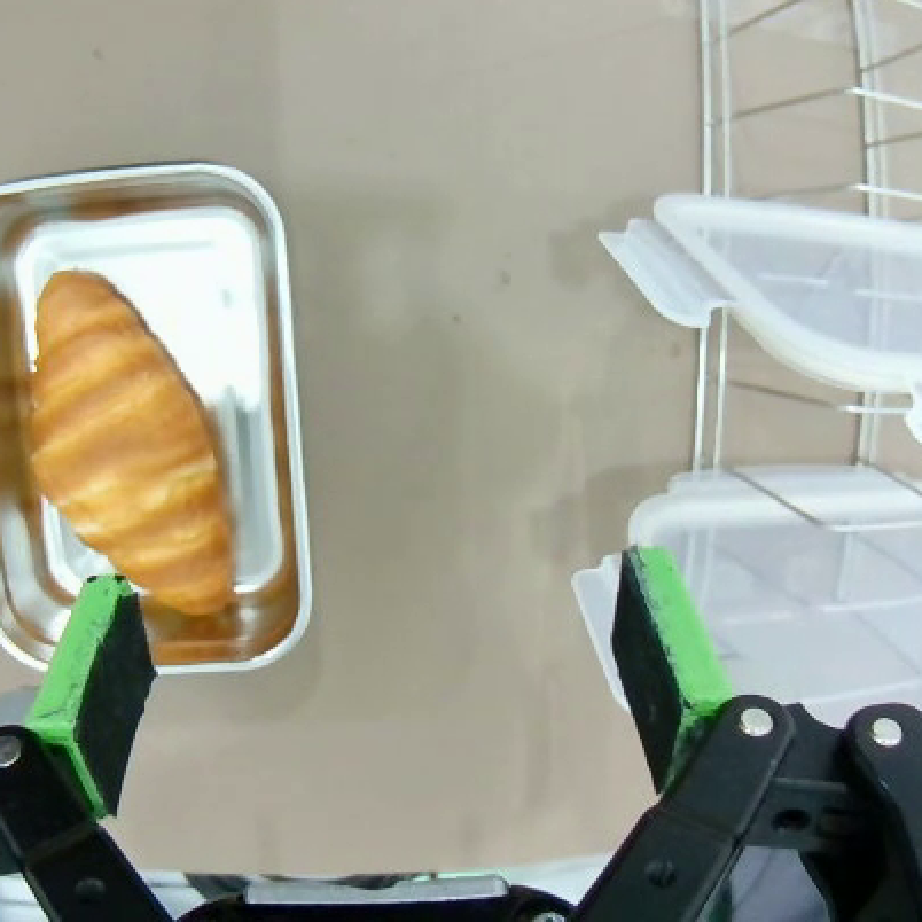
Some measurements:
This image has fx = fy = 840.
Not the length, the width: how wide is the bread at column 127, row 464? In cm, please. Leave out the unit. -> 6.9
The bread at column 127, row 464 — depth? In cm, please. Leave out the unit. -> 29.6
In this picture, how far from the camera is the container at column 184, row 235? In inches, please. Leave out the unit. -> 12.9
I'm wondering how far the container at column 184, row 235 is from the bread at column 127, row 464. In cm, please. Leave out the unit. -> 9.6
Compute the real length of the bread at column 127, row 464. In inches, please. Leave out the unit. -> 5.3
